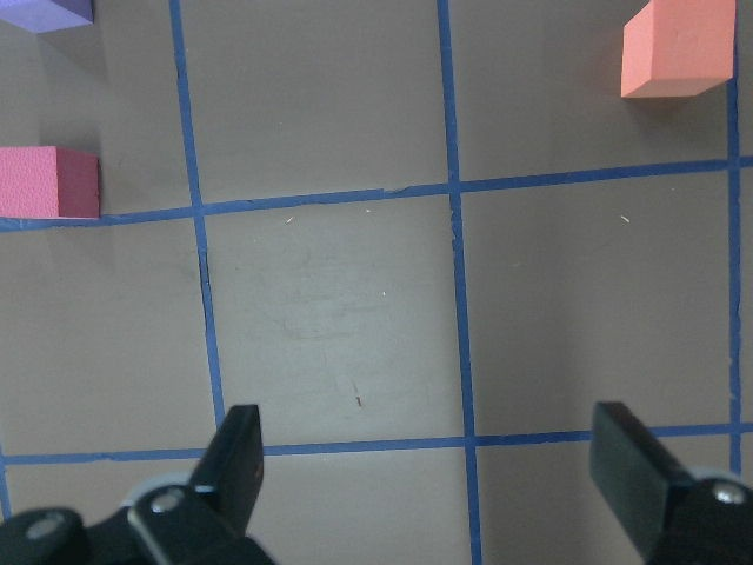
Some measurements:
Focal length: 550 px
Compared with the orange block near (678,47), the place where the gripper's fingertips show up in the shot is lower.
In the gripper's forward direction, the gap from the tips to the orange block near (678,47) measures 29.3 cm.
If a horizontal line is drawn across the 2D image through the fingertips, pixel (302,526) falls below it.
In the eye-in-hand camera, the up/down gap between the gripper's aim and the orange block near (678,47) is 15.7 cm up.
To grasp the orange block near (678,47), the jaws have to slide right.
